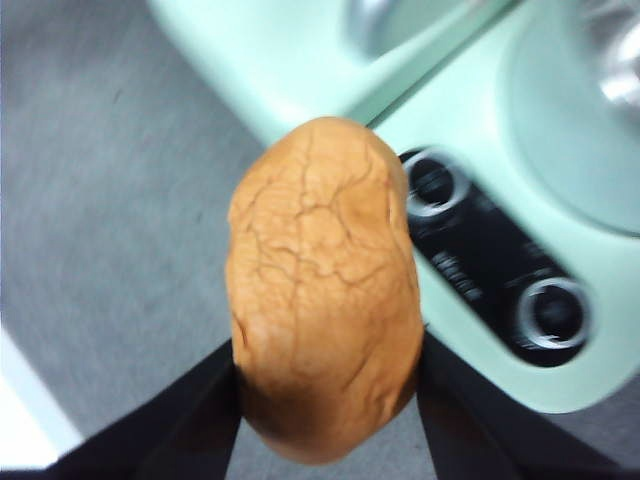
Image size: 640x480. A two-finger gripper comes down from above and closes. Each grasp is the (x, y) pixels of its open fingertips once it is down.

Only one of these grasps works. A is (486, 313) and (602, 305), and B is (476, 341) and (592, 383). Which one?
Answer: A

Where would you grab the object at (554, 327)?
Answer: [[536, 260], [553, 370]]

